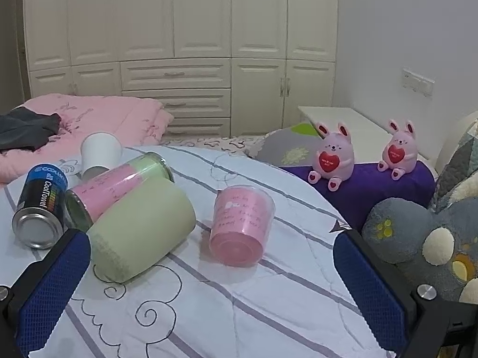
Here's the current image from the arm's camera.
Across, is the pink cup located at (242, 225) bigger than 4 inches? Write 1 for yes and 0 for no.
0
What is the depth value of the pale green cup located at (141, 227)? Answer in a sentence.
By my estimate, the pale green cup located at (141, 227) is 10.2 inches from the camera.
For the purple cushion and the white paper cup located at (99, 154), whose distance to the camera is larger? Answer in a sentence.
Between the purple cushion and the white paper cup located at (99, 154), the greater distance from the camera belongs to the purple cushion.
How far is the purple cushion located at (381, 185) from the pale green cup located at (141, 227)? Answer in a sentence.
A straight line from the purple cushion to the pale green cup located at (141, 227) would be 27.0 inches long.
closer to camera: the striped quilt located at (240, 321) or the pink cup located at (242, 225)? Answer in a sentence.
Looking at the striped quilt and the pink cup located at (242, 225), what sits nearer the lens is the striped quilt.
